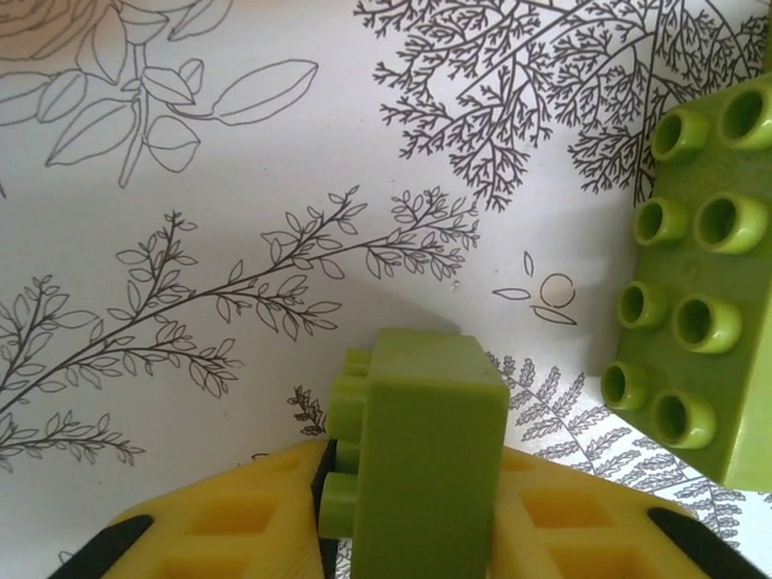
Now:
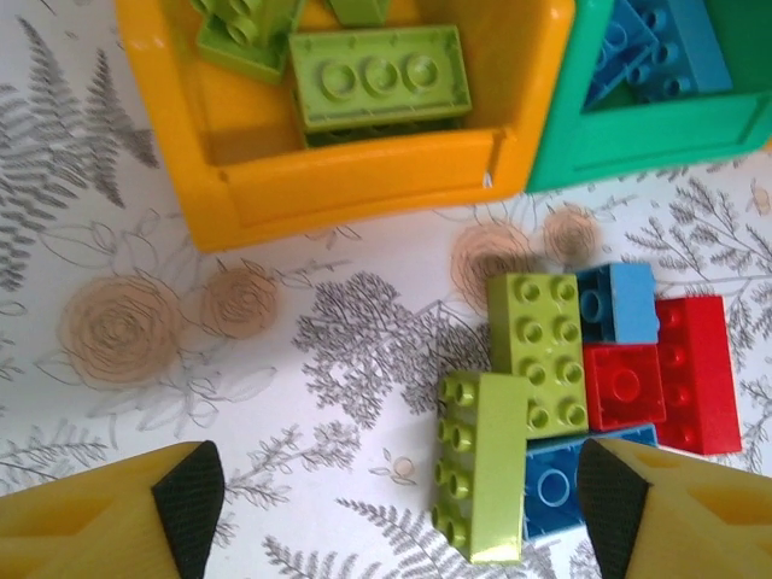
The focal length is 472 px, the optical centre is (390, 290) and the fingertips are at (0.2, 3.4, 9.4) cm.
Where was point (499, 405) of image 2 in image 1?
out of view
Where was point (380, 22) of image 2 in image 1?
out of view
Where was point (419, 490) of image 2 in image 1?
[580, 336]
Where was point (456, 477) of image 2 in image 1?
[711, 308]
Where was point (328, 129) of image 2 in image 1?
out of view
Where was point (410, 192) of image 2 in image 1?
out of view
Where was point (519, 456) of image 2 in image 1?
out of view
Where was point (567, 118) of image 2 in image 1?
out of view
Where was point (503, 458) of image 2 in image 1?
out of view
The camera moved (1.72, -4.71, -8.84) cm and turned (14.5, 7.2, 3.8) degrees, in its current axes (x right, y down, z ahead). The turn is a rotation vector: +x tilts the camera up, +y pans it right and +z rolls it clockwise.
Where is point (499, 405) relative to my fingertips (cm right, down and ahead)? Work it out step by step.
In image 1: out of view, so can't triangulate
Depth ≈ 16.4 cm
Right of the camera = (x - centre x) × depth / focal length = (499 - 390) × 16.4 / 472 = 3.8 cm
Down from the camera = (y - centre y) × depth / focal length = (405 - 290) × 16.4 / 472 = 4.0 cm
Offset = (right, down, depth) - fingertips = (3.8, 4.0, 16.4) - (0.2, 3.4, 9.4) = (3.6, 0.6, 7.0) cm
Between the fingers? no
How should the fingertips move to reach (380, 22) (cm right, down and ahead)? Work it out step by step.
In image 1: out of view, so can't triangulate
Depth ≈ 19.4 cm
Right of the camera = (x - centre x) × depth / focal length = (380 - 390) × 19.4 / 472 = -0.4 cm
Down from the camera = (y - centre y) × depth / focal length = (22 - 290) × 19.4 / 472 = -11.0 cm
Offset = (right, down, depth) - fingertips = (-0.4, -11.0, 19.4) - (0.2, 3.4, 9.4) = (-0.6, -14.4, 10.0) cm
Between the fingers? no
